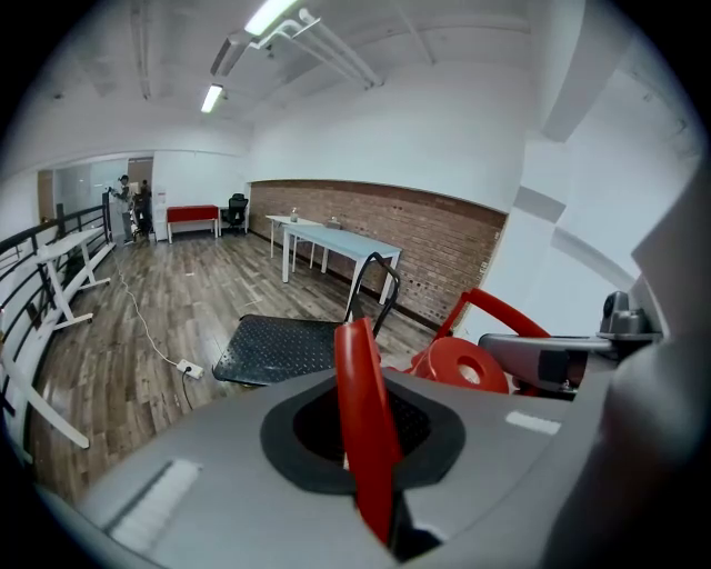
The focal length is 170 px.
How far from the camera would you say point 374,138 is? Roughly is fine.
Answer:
155 cm
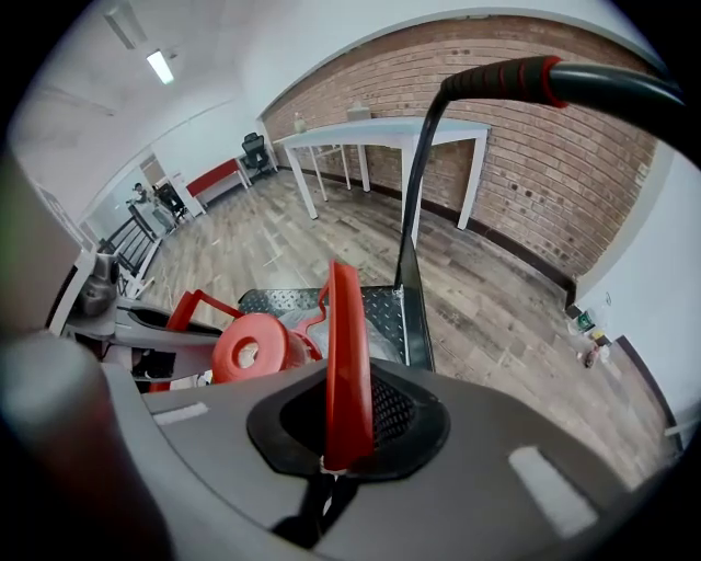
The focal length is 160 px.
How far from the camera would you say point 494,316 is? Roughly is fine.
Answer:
67 cm
